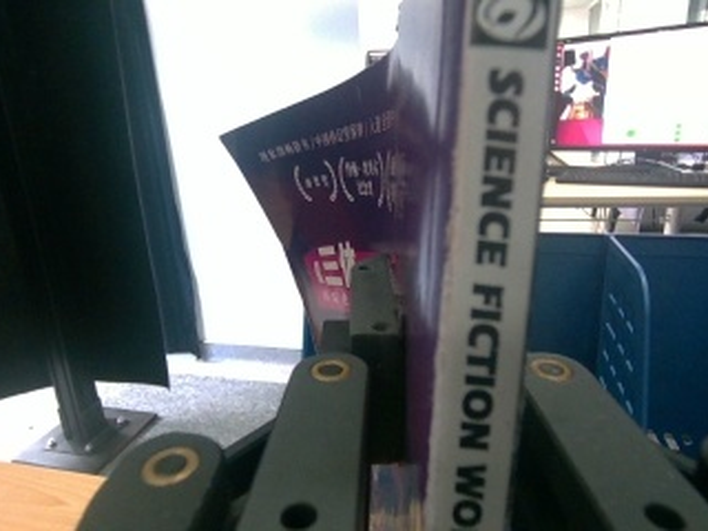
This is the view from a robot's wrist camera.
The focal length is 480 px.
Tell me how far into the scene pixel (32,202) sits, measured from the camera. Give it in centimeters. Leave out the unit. 134
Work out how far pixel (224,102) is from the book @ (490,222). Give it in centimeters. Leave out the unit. 182
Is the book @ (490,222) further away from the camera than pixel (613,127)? no
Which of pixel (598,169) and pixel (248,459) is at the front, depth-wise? pixel (248,459)
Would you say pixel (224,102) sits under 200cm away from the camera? yes
